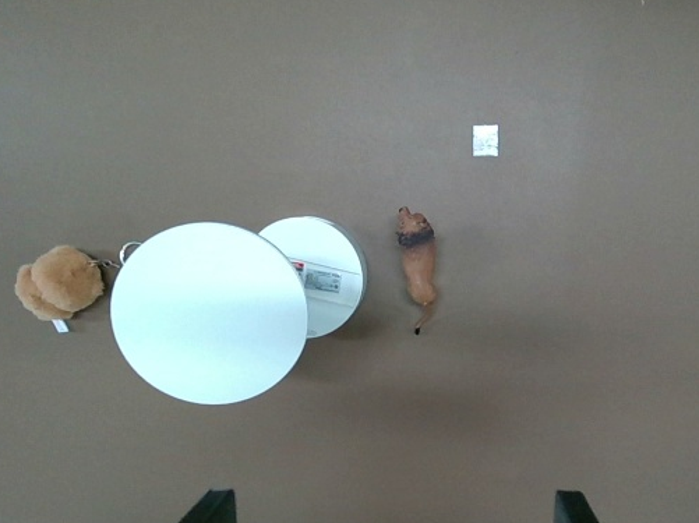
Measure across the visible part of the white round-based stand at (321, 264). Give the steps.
Real size ≈ 10.6 cm
Edges: (299, 218), (347, 319)
Size in the image = sqrt((347 - 299)^2 + (319 - 218)^2) = 112 px
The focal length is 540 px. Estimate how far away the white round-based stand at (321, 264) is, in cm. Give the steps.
Distance = focal length * real size / size in the image = 540 * 10.6 / 112 = 51.1 cm
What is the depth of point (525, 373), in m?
0.569
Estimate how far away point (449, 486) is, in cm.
59.1
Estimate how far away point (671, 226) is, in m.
0.541
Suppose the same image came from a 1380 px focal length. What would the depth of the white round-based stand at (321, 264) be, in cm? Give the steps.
Distance = focal length * real size / size in the image = 1380 * 10.6 / 112 = 130.6 cm
